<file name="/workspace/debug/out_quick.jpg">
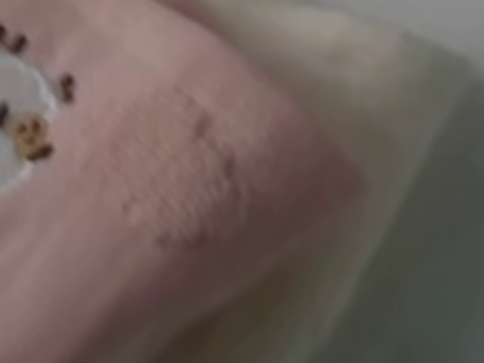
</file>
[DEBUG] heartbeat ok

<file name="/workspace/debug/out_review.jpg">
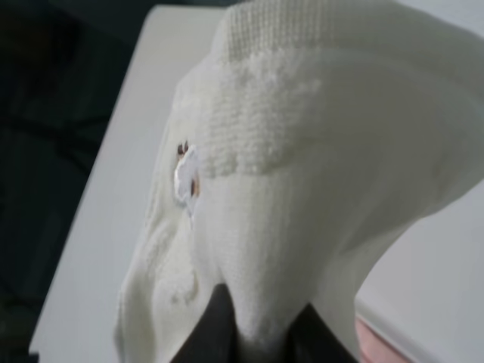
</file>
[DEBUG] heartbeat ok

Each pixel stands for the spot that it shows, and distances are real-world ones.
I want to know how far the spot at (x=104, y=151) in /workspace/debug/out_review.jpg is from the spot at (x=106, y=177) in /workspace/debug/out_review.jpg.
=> Somewhere around 4.2 cm.
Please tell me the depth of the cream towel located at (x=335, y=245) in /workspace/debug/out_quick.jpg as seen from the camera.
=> Depth: 26.3 cm.
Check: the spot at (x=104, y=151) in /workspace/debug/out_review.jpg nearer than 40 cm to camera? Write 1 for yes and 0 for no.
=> 0
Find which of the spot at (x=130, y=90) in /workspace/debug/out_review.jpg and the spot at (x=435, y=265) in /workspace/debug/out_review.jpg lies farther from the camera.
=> Probably the spot at (x=130, y=90) in /workspace/debug/out_review.jpg.
